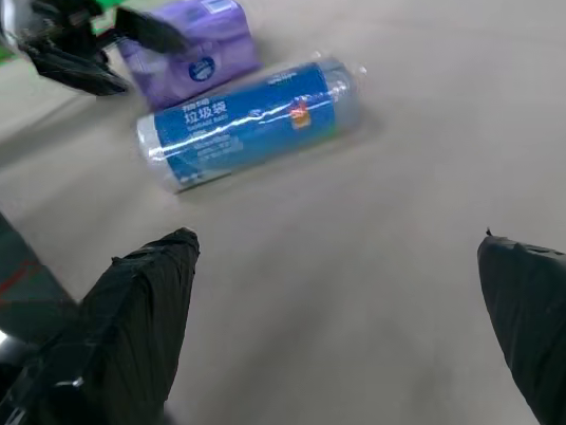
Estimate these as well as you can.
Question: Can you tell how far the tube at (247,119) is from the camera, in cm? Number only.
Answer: 27.6

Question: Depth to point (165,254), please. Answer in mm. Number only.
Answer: 85

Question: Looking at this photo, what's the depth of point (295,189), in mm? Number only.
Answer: 279

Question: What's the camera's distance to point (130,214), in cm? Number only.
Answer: 30.9

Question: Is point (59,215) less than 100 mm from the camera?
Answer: no

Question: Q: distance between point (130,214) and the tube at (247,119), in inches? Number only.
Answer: 4.5

